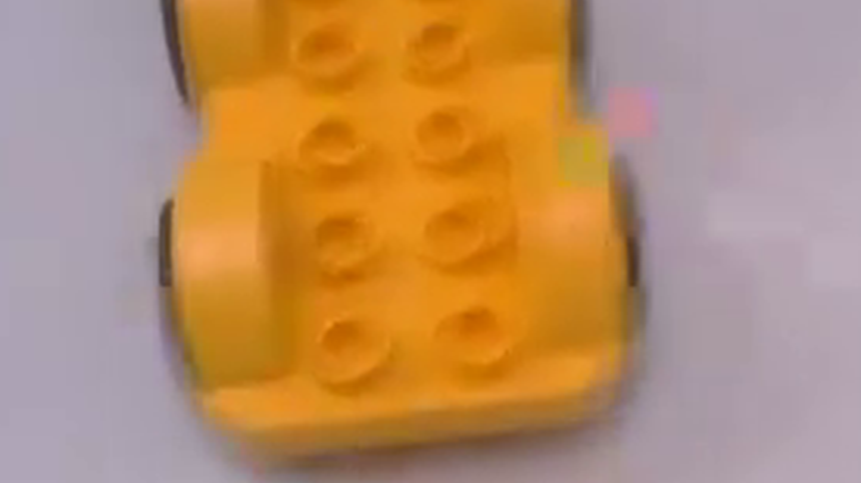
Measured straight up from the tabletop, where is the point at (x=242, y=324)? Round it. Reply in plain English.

The point at (x=242, y=324) is 3 cm above the tabletop.

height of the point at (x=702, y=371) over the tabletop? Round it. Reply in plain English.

Relative to the tabletop, the height of the point at (x=702, y=371) is 0 cm.

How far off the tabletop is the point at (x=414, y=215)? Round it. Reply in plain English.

Measured up from the tabletop, the point at (x=414, y=215) is at 2 cm.

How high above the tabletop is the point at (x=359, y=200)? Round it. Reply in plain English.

The point at (x=359, y=200) is 2 cm above the tabletop.

